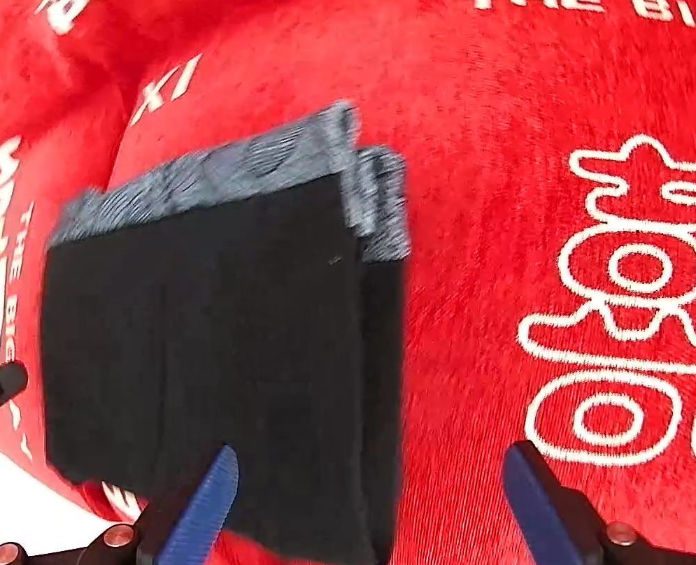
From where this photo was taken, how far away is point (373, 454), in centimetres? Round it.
~15cm.

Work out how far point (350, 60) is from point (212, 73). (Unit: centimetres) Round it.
~14cm.

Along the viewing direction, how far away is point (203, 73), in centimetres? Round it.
~34cm.

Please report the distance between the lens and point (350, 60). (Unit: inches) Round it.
~11in.

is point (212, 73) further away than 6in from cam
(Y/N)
Y.

